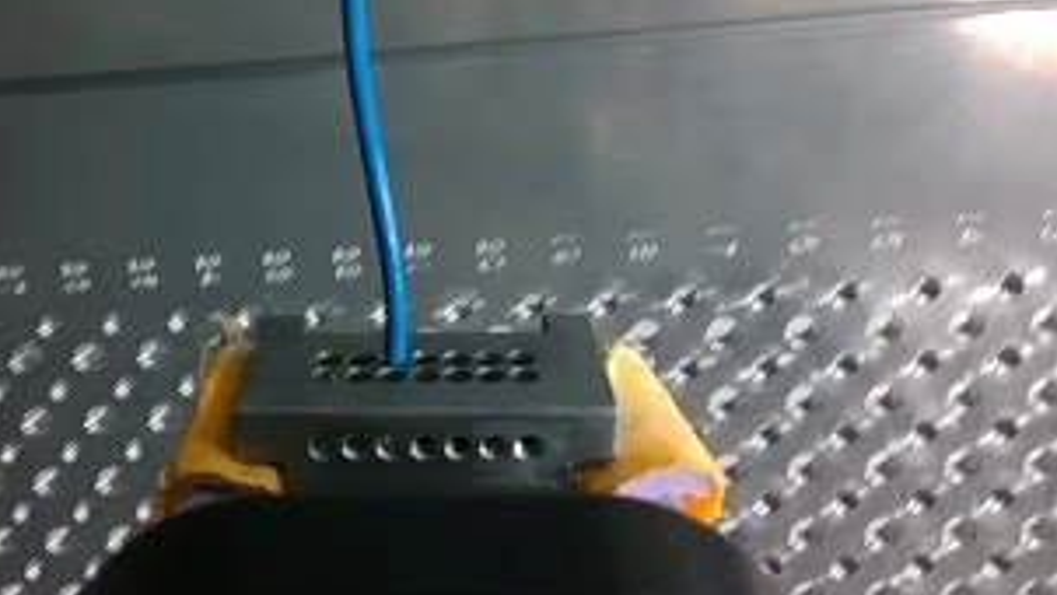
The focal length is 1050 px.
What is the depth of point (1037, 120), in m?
0.255
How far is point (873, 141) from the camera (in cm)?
26.2
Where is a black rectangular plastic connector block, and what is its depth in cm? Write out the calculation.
Pixel: (488, 418)
Opposite edges: (239, 404), (614, 404)
Apparent span = 614 − 239 = 375 px
Real span ≈ 3.9 cm
Distance from the camera = focal length × real span / apparent span = 1050 × 3.9 / 375 = 10.9 cm
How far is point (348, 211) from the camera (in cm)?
28.6
